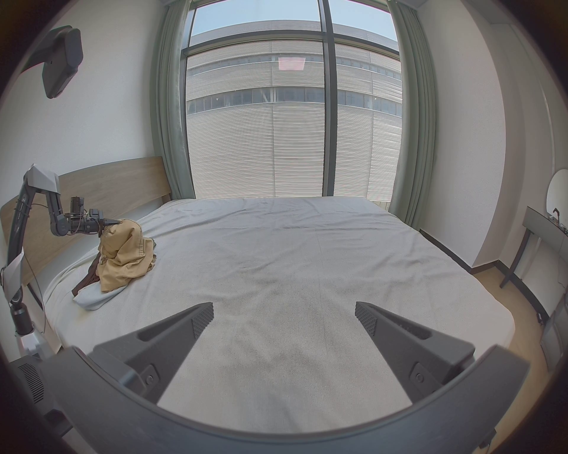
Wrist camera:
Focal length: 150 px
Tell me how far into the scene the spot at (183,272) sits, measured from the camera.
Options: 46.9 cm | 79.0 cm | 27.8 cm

46.9 cm

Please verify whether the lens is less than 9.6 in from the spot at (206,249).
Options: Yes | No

No

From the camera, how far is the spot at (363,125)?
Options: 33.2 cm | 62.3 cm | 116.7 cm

116.7 cm

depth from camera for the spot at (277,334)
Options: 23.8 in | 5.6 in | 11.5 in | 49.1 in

11.5 in

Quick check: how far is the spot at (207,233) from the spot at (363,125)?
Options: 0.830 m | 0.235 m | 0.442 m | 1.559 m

1.559 m

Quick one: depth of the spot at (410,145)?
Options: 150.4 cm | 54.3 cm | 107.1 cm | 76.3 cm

107.1 cm

